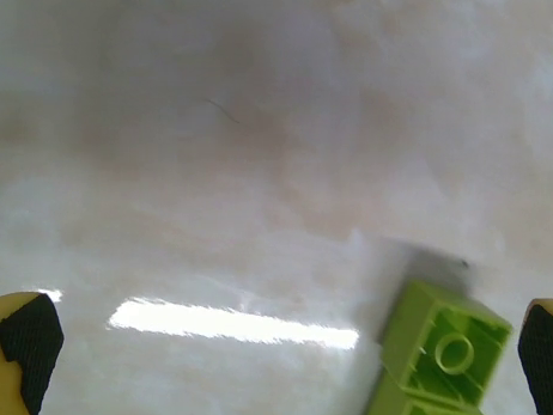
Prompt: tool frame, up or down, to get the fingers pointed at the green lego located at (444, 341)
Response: Down

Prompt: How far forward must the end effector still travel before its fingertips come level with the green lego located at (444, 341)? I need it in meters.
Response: 0.043 meters

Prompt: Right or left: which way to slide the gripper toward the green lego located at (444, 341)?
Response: Right

